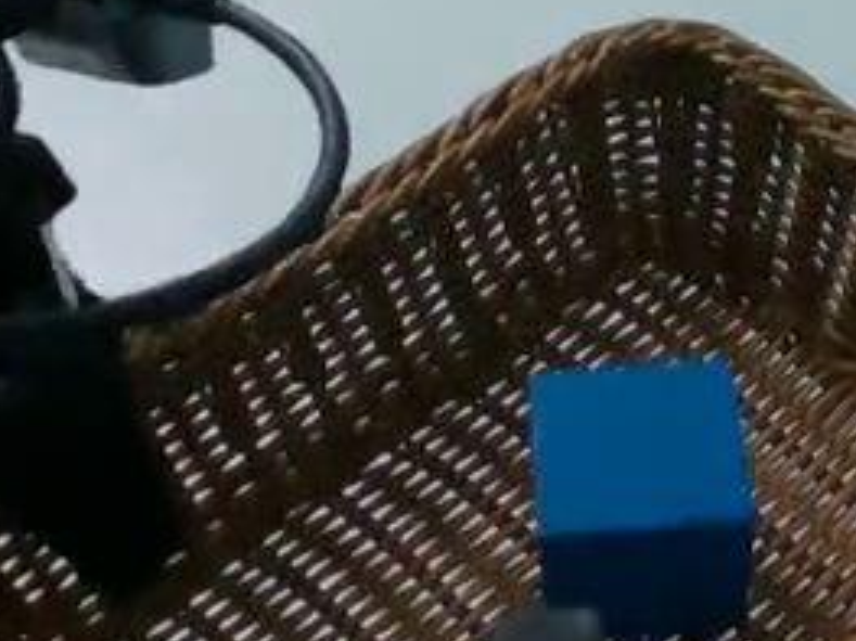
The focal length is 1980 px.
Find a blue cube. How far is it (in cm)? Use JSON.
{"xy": [639, 444], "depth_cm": 46.5}
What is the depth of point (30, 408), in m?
0.443
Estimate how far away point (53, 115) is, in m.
0.804
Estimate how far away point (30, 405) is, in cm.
44.3
